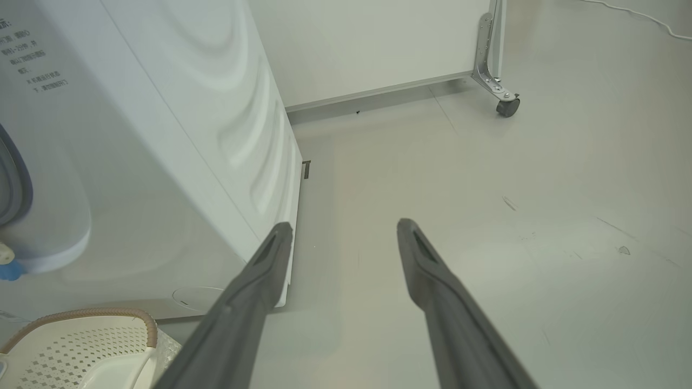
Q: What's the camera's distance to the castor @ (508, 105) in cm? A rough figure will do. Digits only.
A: 75
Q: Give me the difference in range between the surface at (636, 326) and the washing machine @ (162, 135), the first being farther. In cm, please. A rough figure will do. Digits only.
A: 11
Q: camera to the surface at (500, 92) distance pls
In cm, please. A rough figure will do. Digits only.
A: 77
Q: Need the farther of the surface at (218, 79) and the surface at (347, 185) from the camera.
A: surface at (347, 185)
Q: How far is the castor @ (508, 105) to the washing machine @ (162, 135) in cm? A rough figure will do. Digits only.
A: 84
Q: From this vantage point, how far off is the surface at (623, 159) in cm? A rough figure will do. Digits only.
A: 58
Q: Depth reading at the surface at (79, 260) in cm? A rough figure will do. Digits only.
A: 33
